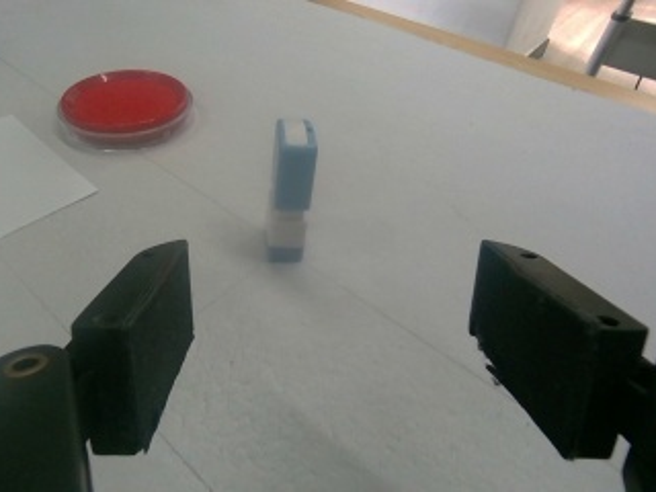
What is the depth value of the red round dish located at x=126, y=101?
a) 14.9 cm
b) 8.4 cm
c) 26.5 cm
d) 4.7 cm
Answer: c
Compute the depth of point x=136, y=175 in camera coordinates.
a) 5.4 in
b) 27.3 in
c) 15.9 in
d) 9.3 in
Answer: d
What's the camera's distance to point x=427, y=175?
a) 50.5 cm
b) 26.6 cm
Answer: b
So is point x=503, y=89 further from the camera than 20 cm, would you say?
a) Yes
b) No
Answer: a
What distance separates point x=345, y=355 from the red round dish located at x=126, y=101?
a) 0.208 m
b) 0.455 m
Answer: a
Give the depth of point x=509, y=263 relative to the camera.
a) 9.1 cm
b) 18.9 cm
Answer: a
